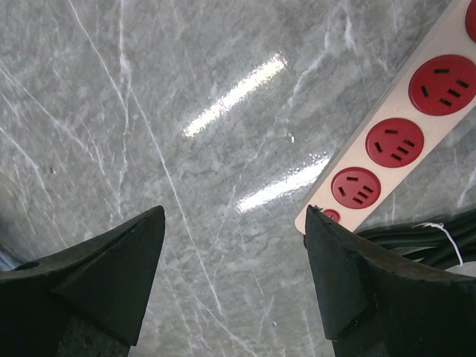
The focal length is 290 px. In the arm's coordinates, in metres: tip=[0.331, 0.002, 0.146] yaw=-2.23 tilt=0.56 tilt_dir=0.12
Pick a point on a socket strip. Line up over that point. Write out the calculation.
Socket strip: at (447, 39)
Spot straight below the gripper: (300, 132)
Offset right in the picture: about 0.087 m
Offset up in the picture: about 0.077 m
Picture right, in the arm's axes = (cos(yaw), sin(yaw)) = (cos(-2.23), sin(-2.23)) = (-0.612, -0.790)
Picture up, in the arm's axes = (-sin(yaw), cos(yaw)) = (0.790, -0.612)
Move = offset right * picture right + offset up * picture up = 0.087 * (-0.612, -0.790) + 0.077 * (0.790, -0.612) = (0.008, -0.116) m
New position = tip + move = (0.331, 0.002) + (0.008, -0.116) = (0.339, -0.114) m
Distance to move = sqrt(0.008^2 + (-0.116)^2) = 0.116 m
Lined up before moving (within 0.02 m)? 0.116 >= 0.02, so no
